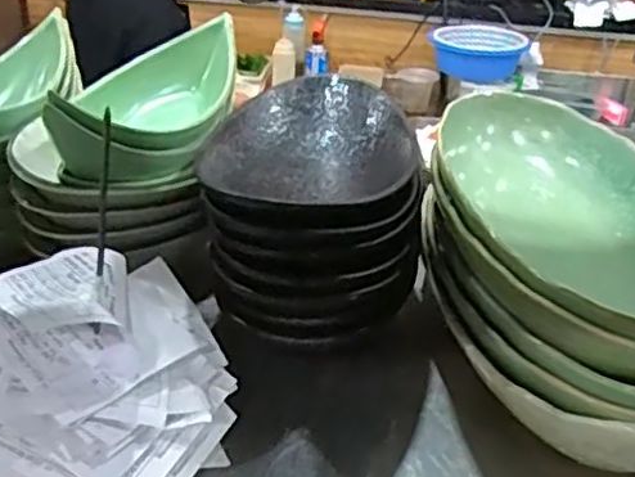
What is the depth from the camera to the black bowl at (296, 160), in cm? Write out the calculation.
Opposite edges: (198, 162), (422, 162)
Physical size across the line of sight ≈ 15.7 cm
Size in pixels = 422 - 198 = 224 px
Focal length ≈ 760 px
Depth = focal length * physical size / size in pixels = 760 * 15.7 / 224 = 53.3 cm
